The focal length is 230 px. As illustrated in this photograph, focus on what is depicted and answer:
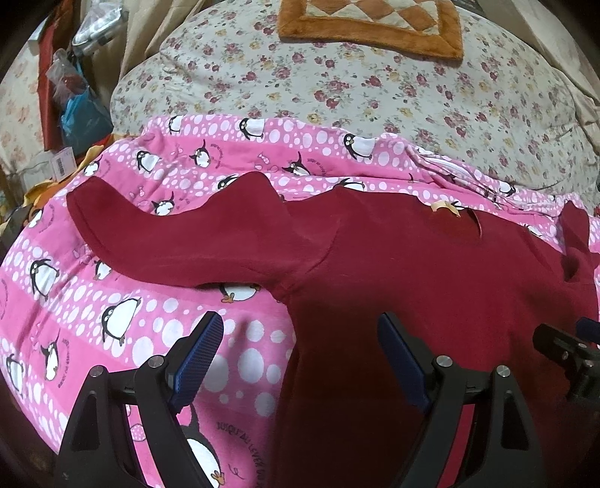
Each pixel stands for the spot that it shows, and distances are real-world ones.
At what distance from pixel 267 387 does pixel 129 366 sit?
10.6 centimetres

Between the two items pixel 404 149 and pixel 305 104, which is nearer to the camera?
pixel 404 149

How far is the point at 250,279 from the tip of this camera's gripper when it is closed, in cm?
4.0

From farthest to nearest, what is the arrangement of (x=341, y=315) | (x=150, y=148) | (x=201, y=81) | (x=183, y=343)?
(x=201, y=81), (x=150, y=148), (x=341, y=315), (x=183, y=343)

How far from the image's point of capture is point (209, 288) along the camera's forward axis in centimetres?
18.1

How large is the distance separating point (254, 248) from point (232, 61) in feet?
1.592

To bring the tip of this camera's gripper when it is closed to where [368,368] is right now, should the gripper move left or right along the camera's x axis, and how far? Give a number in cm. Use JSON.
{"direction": "right", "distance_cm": 4.0}

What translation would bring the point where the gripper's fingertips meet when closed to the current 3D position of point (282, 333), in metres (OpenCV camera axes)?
(-0.012, 0.020, 0.018)

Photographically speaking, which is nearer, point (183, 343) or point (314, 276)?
point (183, 343)

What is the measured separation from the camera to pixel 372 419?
3.83 inches

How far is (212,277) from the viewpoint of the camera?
156 millimetres

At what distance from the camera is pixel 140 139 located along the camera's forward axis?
34.7 centimetres

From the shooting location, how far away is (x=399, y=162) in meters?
0.340

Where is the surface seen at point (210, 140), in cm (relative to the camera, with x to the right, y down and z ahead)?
(-17.4, -21.6, 38.6)

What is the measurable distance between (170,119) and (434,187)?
0.554m

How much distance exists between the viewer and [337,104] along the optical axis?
0.358 metres

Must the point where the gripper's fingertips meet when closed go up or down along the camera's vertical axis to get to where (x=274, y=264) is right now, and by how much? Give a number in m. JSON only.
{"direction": "up", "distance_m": 0.027}

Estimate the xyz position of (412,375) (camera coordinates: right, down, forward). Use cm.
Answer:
(4.2, 4.6, 7.1)

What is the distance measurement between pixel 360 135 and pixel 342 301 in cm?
32.7

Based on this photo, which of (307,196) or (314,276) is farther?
(307,196)

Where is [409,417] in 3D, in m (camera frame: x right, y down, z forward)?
(0.060, 0.091, 0.092)

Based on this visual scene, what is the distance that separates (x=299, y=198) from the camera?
0.314 metres

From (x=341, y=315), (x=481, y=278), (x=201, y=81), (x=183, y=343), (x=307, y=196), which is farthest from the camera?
(x=201, y=81)

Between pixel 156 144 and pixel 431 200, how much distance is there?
1.742 feet

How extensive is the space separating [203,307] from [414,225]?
0.235 m

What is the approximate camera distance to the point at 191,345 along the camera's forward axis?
0.079m

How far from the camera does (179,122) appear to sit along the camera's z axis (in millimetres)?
384
